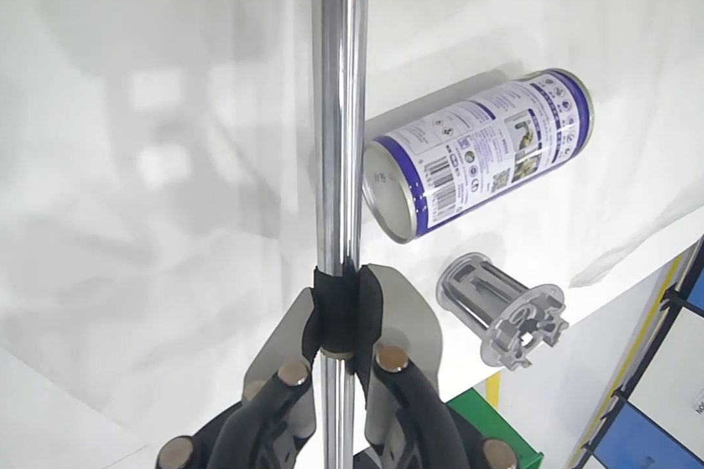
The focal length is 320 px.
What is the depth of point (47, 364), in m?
0.140
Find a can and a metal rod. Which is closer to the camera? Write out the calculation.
Can: pixel (477, 153), depth ≈ 11.9 cm
Metal rod: pixel (340, 92), depth ≈ 9.0 cm
Comparison: 9.0 < 11.9
Closer: metal rod
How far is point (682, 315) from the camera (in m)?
2.222
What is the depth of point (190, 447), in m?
0.069
